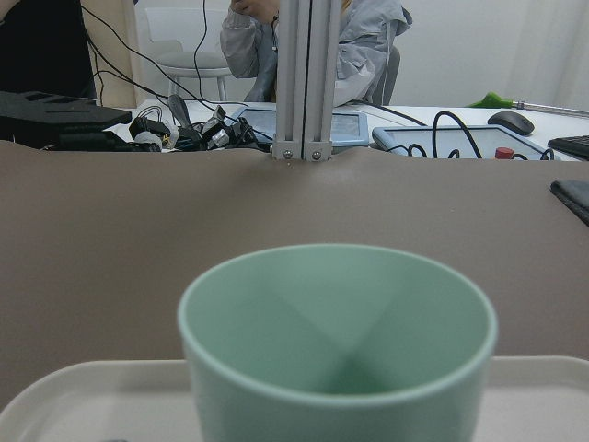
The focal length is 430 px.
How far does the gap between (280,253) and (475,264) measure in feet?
0.706

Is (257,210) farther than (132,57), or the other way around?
(132,57)

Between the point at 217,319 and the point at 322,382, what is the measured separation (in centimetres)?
5.7

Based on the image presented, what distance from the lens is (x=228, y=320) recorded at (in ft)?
0.536

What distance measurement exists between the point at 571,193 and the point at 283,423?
440mm

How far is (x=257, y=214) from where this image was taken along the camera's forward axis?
386mm

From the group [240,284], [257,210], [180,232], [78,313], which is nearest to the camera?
[240,284]

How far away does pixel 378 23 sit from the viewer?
1193mm

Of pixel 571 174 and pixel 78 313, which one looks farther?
pixel 571 174

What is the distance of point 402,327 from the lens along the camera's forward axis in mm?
173

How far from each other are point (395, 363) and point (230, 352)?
67 millimetres

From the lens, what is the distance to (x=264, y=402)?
0.105 meters

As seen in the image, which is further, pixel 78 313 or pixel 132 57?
pixel 132 57

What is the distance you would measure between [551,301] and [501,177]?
0.230 metres

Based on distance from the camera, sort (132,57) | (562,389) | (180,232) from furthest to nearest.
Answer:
1. (132,57)
2. (180,232)
3. (562,389)

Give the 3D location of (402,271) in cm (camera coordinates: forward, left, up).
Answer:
(17.3, -4.3, -1.9)

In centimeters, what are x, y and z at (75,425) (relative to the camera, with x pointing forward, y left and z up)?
(19.6, 10.1, -9.3)

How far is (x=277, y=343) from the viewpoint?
0.177 meters

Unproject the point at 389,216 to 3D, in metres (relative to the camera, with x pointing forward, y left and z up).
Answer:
(0.393, -0.087, 0.006)

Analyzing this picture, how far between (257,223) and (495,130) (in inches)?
29.24

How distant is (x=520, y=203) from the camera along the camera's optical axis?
0.430 meters

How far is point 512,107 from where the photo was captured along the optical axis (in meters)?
1.249

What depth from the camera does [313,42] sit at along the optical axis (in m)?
0.439
